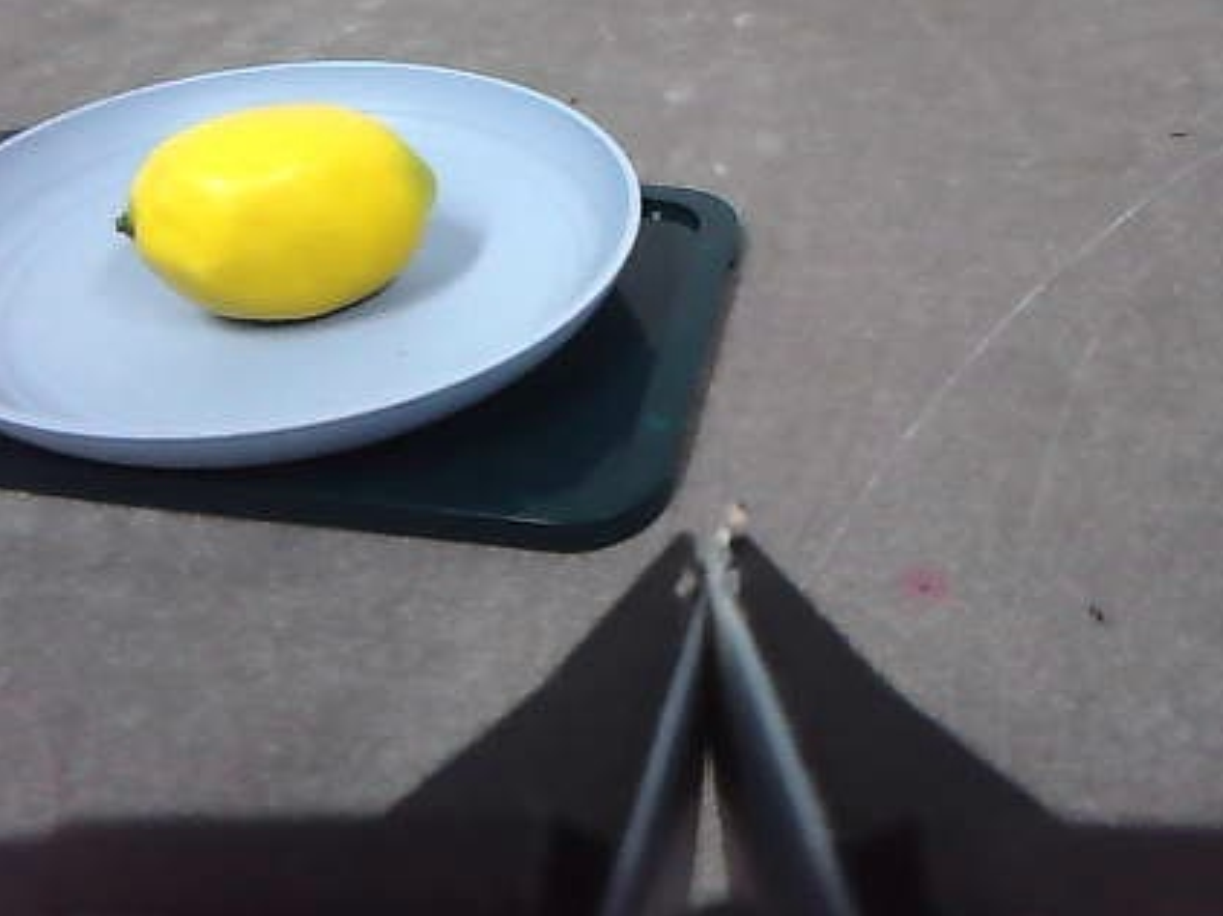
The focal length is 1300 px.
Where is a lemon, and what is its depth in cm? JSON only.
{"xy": [285, 210], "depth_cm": 32.6}
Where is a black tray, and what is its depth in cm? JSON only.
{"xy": [566, 462], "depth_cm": 31.4}
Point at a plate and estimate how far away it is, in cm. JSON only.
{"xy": [13, 302], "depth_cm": 35.9}
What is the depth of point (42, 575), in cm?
29.1
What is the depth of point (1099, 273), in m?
0.400
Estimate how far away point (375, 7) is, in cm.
58.1
